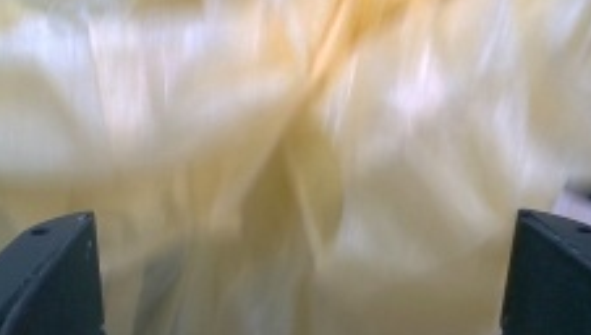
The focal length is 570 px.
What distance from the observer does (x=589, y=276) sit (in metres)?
0.084

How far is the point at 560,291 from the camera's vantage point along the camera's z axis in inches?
3.57

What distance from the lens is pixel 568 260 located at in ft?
0.293

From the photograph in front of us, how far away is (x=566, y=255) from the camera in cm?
9.0
